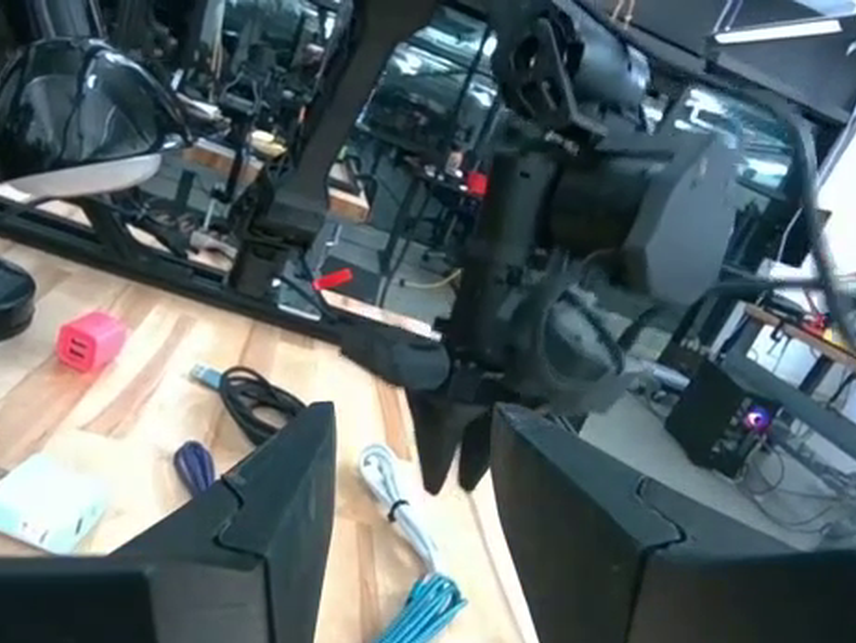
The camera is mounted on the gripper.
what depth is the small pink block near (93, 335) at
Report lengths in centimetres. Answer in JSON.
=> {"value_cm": 44.8}
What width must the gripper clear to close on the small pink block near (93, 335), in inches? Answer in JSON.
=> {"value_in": 1.7}
